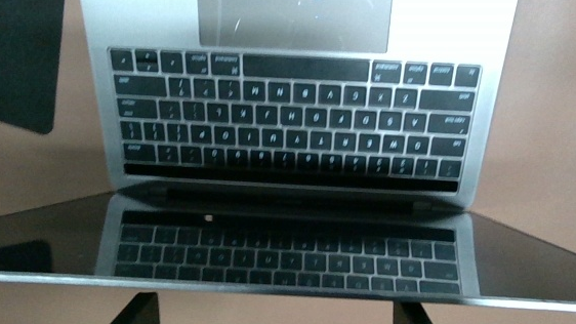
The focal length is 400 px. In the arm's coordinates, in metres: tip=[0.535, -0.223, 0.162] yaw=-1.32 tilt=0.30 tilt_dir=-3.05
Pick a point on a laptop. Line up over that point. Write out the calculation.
Laptop: at (296, 67)
Going straight down, the gripper lands at: (284, 257)
Offset right in the image ≈ -0.001 m
Offset up in the image ≈ 0.065 m
Image right, in the arm's axes = (cos(yaw), sin(yaw)) = (cos(-1.32), sin(-1.32)) = (0.248, -0.969)
Image up, in the arm's axes = (-sin(yaw), cos(yaw)) = (0.969, 0.248)
Move = offset right × image right + offset up × image up = -0.001 × (0.248, -0.969) + 0.065 × (0.969, 0.248) = (0.063, 0.017) m
Goal = tip + move = (0.535, -0.223) + (0.063, 0.017) = (0.598, -0.206) m
Distance to move = √(0.063² + 0.017²) = 0.065 m
Lined up before moving (within 0.02 m)? 0.065 ≥ 0.02, so no
